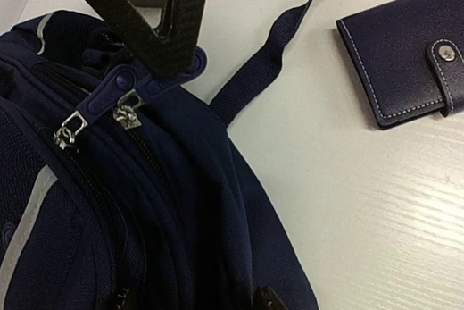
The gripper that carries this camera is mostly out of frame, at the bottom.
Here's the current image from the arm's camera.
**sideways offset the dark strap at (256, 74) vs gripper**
About 3.8 centimetres right.

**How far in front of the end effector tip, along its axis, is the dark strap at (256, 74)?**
13.5 centimetres ahead.

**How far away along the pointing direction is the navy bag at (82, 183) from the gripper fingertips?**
3.2 centimetres in the pointing direction.

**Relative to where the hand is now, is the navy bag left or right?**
Left, as far as I can tell.

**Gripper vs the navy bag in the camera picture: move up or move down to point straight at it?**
Up, toward the navy bag.

